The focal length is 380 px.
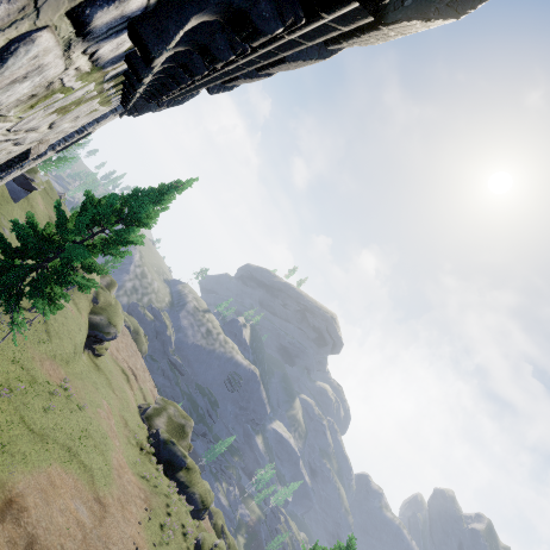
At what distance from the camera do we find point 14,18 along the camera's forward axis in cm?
126

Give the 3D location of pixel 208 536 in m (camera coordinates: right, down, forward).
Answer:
(-5.88, 23.65, 34.70)

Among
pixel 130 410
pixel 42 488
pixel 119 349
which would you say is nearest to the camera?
pixel 42 488

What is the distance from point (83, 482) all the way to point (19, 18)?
103 feet

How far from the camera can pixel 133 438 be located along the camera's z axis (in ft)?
140

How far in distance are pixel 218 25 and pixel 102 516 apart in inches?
1216

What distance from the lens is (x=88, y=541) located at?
73.2ft

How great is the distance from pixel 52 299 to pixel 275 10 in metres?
19.7

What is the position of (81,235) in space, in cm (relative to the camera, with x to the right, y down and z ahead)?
(-845, -175, 1717)

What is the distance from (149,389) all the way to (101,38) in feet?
255

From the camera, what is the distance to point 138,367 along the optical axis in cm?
7422

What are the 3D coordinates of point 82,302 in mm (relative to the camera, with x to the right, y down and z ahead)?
(-24529, 3603, 50084)

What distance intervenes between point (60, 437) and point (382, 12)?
1250 inches

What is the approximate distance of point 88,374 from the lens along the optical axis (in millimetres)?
42444

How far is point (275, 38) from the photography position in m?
2.52

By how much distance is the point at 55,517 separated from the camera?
816 inches

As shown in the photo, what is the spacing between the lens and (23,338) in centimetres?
3059

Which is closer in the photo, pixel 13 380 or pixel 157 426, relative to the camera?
pixel 13 380

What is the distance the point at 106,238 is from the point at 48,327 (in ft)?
72.9

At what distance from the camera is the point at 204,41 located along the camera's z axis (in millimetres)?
2810

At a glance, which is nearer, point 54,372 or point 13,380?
point 13,380

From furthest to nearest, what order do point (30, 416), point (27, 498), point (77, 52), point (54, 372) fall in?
point (54, 372) → point (30, 416) → point (27, 498) → point (77, 52)

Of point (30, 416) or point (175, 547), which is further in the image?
point (175, 547)
